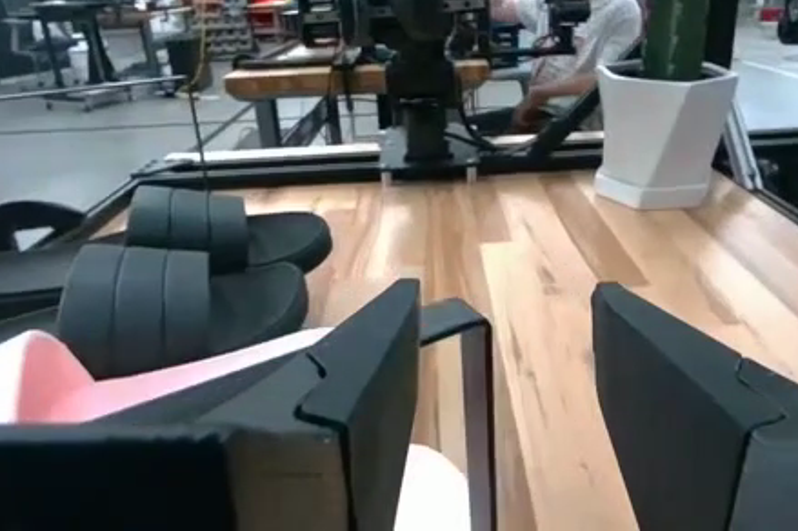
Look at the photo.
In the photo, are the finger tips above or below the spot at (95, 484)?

Above.

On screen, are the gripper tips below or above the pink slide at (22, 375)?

Above.

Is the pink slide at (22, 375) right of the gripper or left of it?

Left.

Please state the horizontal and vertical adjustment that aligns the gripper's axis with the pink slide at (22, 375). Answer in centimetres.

Left: 17.9 centimetres and down: 8.1 centimetres.

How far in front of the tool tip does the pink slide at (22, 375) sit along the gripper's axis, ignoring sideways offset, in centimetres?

9.2 centimetres.

